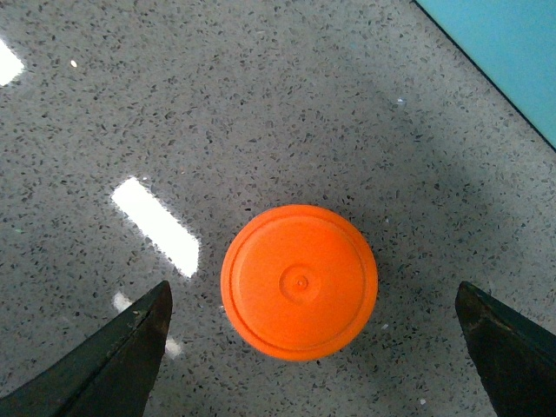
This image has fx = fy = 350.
Check whether the distance from the camera to the surface at (339,394) exceeds 10 cm. Write 1 for yes and 0 for no.
Answer:
1
i need the depth for the orange cylinder at (300,281)
I need it in cm. No need to be exact.
Answer:
10
Which object, the surface at (451,128) or the surface at (481,321), has more distance to the camera?
Answer:
surface at (451,128)
I want to know how far the surface at (451,128) is from the orange cylinder at (300,281). I need it in cm. No need to be exact.
Answer:
13
How far apart are the surface at (339,394) and the surface at (260,186) in real space, point to point in cm? No need to be exact.
Answer:
11
Can you tell how far the surface at (314,119) is from the camera in cm? No need to be exact.
Answer:
18
How much distance separates the camera from the surface at (195,88) in cm? No need to be exact.
Answer:
17
Need depth of the surface at (260,186) from the camera. I need it in cm. No need to be exact.
Answer:
17
